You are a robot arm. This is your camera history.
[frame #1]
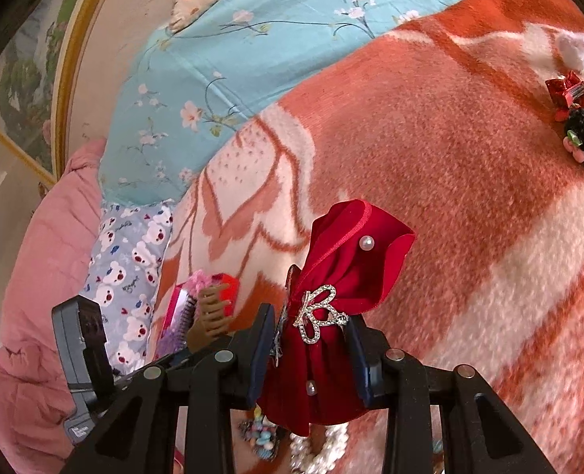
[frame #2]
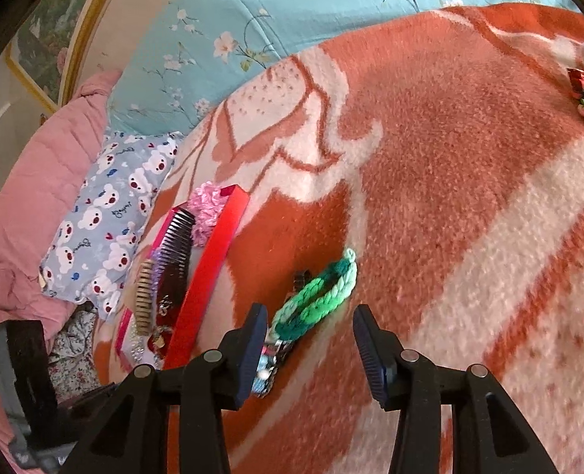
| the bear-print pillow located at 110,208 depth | 19.5 inches |
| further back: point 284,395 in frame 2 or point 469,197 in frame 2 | point 284,395 in frame 2 |
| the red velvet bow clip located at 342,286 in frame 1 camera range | 4.2 inches |
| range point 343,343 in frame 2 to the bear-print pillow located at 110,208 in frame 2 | 24.4 inches |
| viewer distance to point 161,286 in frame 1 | 24.2 inches |
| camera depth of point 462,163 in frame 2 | 5.7 inches |
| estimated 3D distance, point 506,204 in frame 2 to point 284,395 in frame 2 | 7.8 inches |
